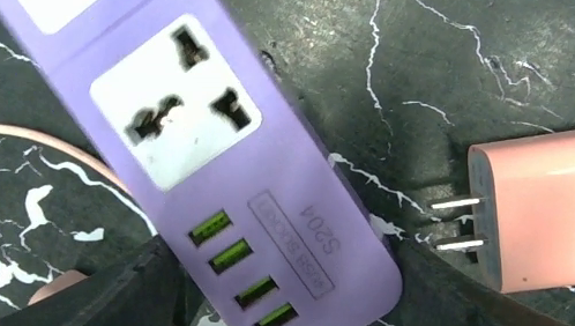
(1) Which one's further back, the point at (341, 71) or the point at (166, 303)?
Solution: point at (341, 71)
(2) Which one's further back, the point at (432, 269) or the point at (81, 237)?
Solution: point at (81, 237)
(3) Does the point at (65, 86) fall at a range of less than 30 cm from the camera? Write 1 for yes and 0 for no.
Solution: 1
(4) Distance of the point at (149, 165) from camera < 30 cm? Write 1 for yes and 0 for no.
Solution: 1
